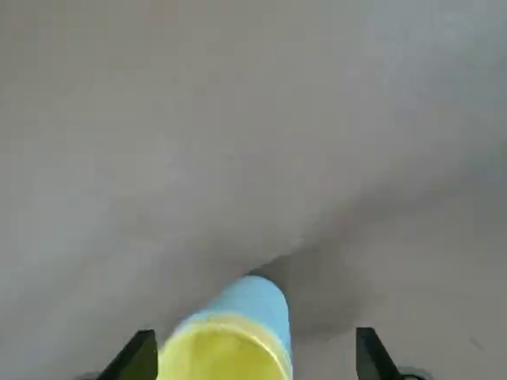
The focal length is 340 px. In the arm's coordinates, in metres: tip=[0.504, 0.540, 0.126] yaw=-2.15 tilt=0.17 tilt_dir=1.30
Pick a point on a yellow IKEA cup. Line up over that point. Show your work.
Yellow IKEA cup: at (225, 367)
Spot straight below the gripper: (291, 255)
Offset right in the picture ~ -0.024 m
Offset up in the picture ~ -0.035 m
Picture right, in the arm's axes = (cos(yaw), sin(yaw)) = (cos(-2.15), sin(-2.15)) = (-0.547, -0.837)
Picture up, in the arm's axes = (-sin(yaw), cos(yaw)) = (0.837, -0.547)
Move = offset right * picture right + offset up * picture up = -0.024 * (-0.547, -0.837) + (-0.035) * (0.837, -0.547) = (-0.016, 0.039) m
New position = tip + move = (0.504, 0.540) + (-0.016, 0.039) = (0.488, 0.579) m
Distance to move = sqrt((-0.016)**2 + 0.039**2) = 0.042 m
Lined up before the move (within 0.02 m)? 0.042 >= 0.02, so no
